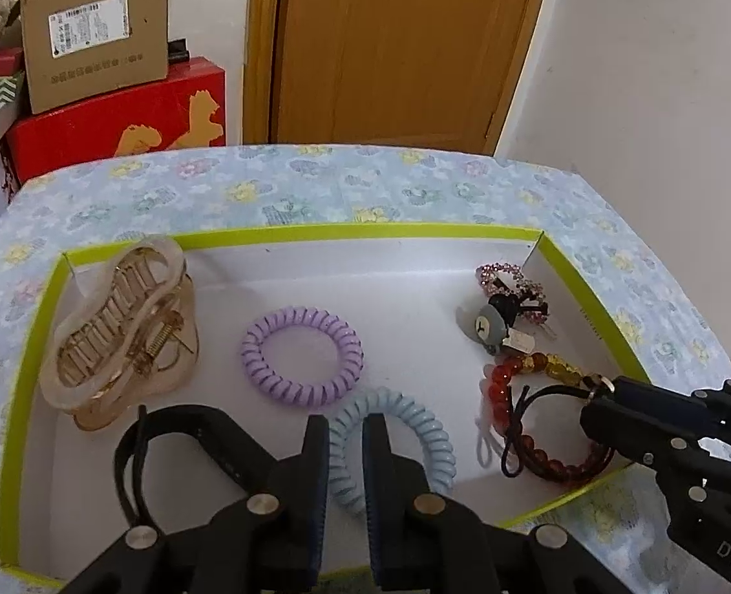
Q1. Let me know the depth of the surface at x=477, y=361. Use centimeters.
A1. 19.1 centimeters

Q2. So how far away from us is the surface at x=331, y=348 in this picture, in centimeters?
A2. 18.2 centimeters

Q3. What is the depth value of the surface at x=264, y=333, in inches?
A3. 7.0 inches

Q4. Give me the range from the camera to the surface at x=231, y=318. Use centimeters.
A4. 18.3 centimeters

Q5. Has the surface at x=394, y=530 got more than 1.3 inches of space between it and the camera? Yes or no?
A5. yes

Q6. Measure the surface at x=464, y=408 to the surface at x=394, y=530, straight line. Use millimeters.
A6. 107 millimeters

